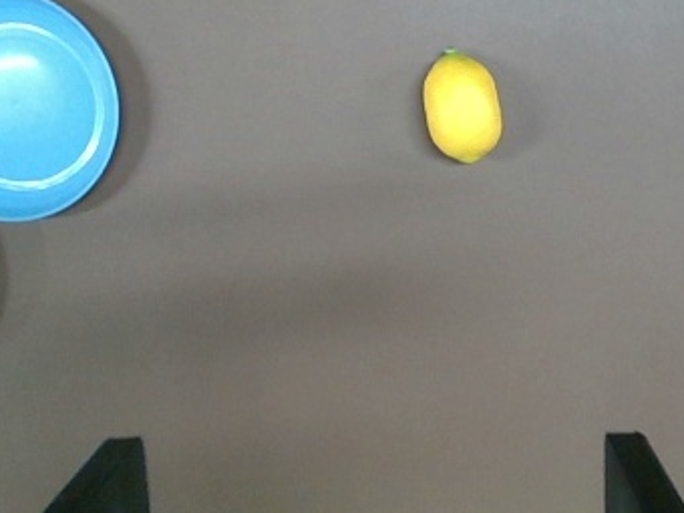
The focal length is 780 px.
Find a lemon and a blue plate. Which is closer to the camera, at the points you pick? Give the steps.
Lemon: pixel (461, 107), depth ≈ 60.0 cm
Blue plate: pixel (3, 87), depth ≈ 66.0 cm
Depths: 60.0 < 66.0
Answer: lemon
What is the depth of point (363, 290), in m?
0.685
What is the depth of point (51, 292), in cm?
69.7
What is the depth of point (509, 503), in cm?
70.6
